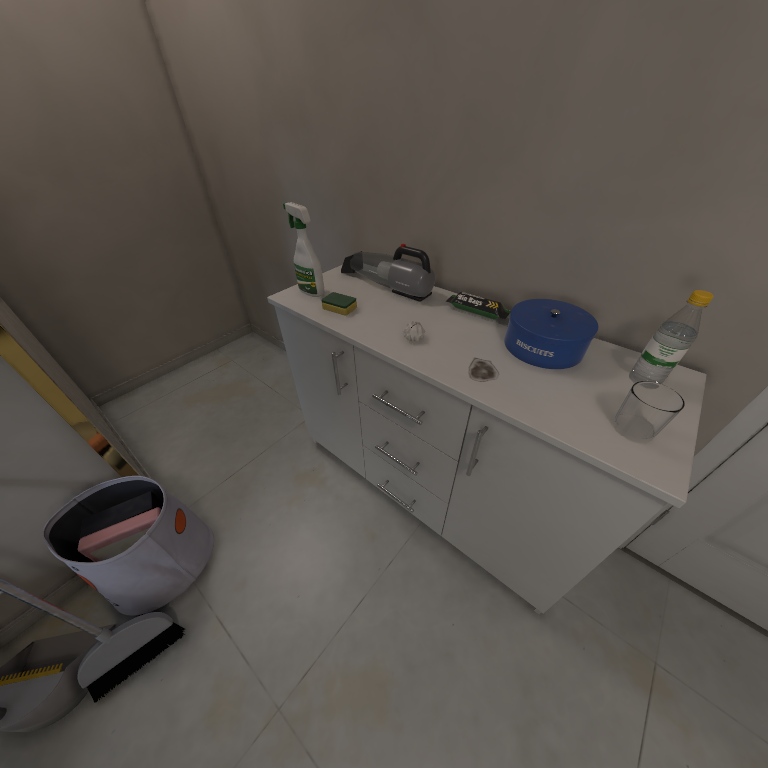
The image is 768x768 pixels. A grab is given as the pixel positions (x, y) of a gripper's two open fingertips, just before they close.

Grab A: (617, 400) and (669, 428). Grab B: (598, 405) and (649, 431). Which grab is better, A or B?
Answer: A

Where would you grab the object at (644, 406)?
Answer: [[618, 403], [670, 428]]

